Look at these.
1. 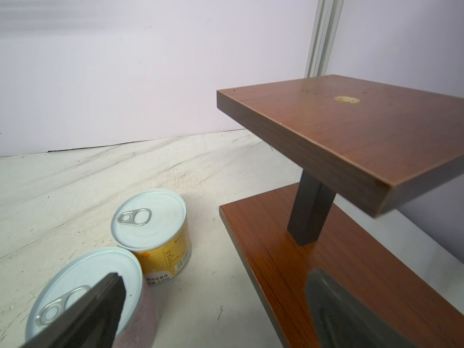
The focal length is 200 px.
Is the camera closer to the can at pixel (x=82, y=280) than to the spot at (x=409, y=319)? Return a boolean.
True
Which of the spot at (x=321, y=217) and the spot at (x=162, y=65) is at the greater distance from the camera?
The spot at (x=162, y=65).
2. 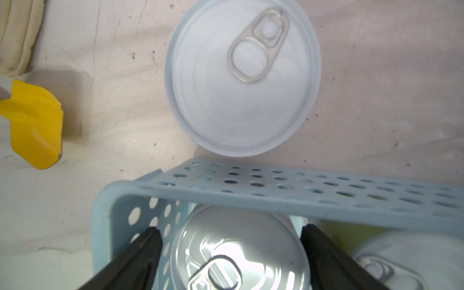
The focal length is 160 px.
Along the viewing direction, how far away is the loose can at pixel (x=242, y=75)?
80 millimetres.
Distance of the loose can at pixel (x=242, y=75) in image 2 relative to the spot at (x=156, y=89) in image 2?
102 millimetres.
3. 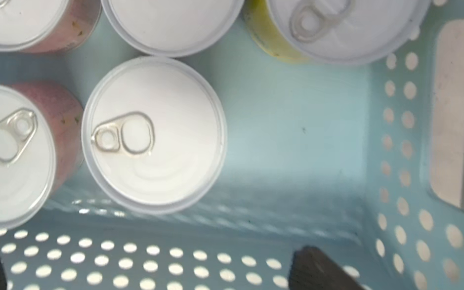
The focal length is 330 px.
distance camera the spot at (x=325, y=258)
101 millimetres.
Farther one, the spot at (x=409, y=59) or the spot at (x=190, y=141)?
The spot at (x=409, y=59).
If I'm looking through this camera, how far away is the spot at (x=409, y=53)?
206 millimetres.
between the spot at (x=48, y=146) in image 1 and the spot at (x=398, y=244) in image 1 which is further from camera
The spot at (x=48, y=146) in image 1.
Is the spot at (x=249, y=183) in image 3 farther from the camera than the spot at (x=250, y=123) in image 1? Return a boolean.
True
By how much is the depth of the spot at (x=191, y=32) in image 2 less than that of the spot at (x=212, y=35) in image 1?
284 millimetres.
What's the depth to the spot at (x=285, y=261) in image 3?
234 millimetres.
